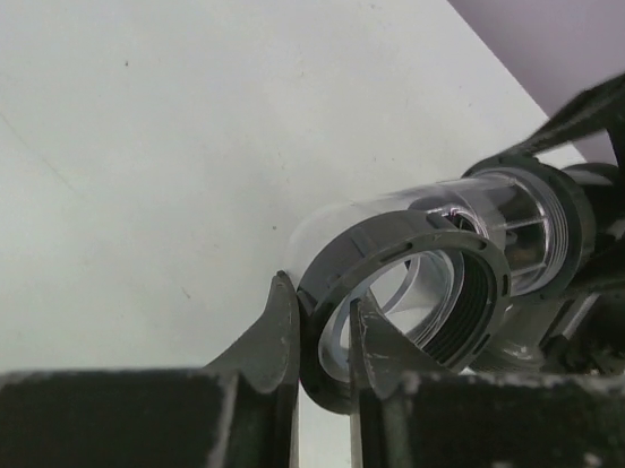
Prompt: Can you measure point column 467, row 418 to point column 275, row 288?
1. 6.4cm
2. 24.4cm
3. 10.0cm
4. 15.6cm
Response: 3.

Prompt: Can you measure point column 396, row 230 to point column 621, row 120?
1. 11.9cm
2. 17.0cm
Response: 1.

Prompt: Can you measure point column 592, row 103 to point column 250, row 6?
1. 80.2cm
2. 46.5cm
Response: 2.

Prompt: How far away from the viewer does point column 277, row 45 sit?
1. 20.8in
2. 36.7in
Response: 1.

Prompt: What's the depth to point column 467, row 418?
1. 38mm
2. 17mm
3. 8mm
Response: 1.

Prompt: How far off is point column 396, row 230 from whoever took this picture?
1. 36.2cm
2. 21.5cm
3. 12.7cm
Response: 3.

